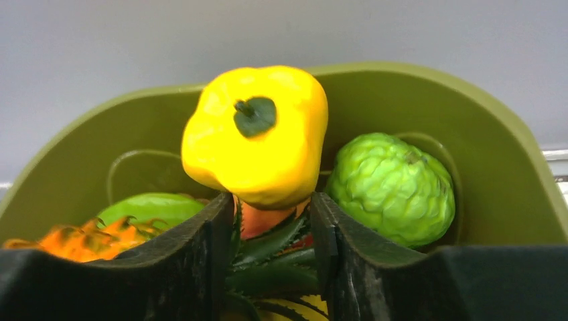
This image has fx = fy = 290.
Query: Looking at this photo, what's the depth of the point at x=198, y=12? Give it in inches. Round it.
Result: Approx. 7 in
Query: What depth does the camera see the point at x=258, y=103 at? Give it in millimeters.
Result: Approx. 124 mm
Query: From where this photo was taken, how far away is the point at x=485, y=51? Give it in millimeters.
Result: Approx. 203 mm
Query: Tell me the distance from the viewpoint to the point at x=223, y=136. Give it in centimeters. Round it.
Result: Approx. 13 cm
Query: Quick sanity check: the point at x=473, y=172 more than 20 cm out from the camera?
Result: No
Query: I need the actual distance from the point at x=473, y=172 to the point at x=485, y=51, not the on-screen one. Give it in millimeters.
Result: Approx. 109 mm
